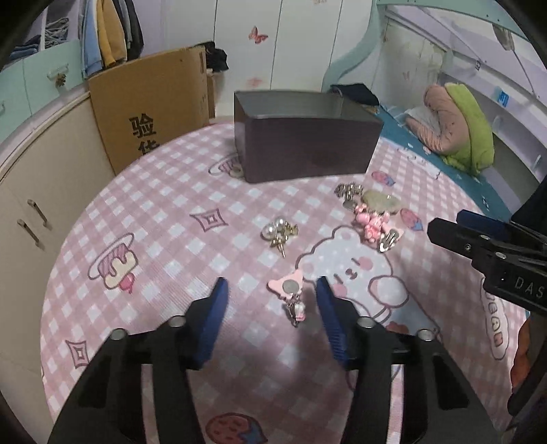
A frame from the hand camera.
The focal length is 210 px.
cardboard box position in the image: (150, 106)
the pink checked cloth at (164, 211) camera distance: 17 centimetres
pixel (449, 209) z-depth: 21 centimetres
small pink earring position in the image: (289, 287)
closer to camera (pixel (283, 136) vs pixel (180, 86)): Pixel (283, 136)
